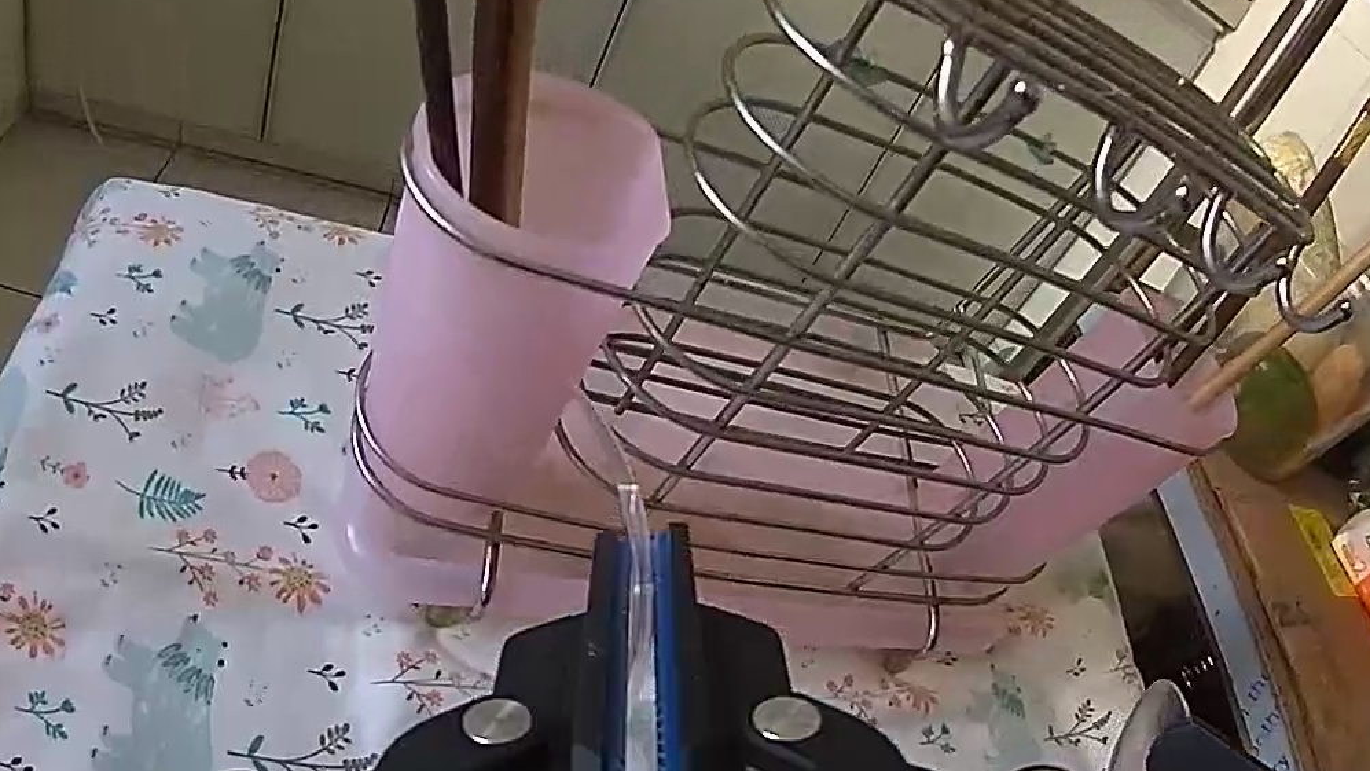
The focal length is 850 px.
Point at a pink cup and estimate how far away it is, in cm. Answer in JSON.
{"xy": [480, 352], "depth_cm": 19.1}
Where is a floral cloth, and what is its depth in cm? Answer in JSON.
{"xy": [128, 619], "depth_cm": 22.2}
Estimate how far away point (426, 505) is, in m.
0.247
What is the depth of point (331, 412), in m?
0.304
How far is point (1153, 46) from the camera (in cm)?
94.1
